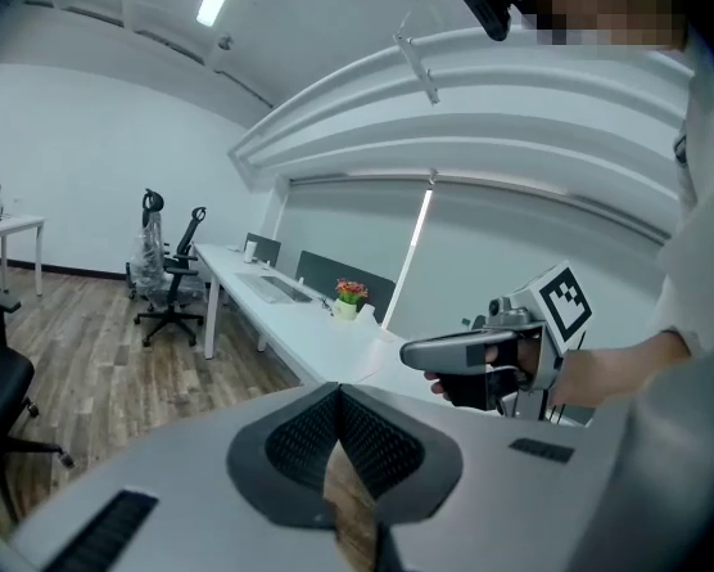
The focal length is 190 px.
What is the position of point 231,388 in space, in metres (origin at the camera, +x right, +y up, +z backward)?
(-0.837, -0.703, -1.063)

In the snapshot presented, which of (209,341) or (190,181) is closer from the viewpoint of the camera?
(209,341)

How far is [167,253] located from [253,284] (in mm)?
1424

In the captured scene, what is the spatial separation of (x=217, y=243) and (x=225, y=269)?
5.795ft

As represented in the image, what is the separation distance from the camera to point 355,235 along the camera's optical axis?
5.125 ft

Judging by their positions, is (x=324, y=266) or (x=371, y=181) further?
(x=371, y=181)

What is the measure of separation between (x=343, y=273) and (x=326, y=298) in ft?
0.663

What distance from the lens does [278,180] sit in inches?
82.89

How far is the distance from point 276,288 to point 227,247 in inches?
61.62

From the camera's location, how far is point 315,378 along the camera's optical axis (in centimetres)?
46.8

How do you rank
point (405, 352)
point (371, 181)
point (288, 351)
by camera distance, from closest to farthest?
point (405, 352) → point (288, 351) → point (371, 181)

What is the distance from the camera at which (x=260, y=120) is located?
7.335 ft

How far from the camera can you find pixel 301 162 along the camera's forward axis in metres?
1.839

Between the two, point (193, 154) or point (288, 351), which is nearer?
point (288, 351)

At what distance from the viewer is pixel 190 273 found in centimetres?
110.6

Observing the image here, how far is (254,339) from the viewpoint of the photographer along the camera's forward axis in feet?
5.806

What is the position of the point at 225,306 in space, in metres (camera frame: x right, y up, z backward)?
(-1.710, -0.267, -2.193)

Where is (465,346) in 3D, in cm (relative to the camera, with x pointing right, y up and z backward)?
(9.7, -5.3, -15.8)

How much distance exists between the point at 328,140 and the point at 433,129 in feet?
3.074

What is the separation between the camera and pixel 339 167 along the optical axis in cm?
159.5

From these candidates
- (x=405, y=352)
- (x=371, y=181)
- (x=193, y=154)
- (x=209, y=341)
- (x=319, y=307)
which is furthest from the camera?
(x=193, y=154)

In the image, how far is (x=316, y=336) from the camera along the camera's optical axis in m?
0.668

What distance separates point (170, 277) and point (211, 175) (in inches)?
67.94
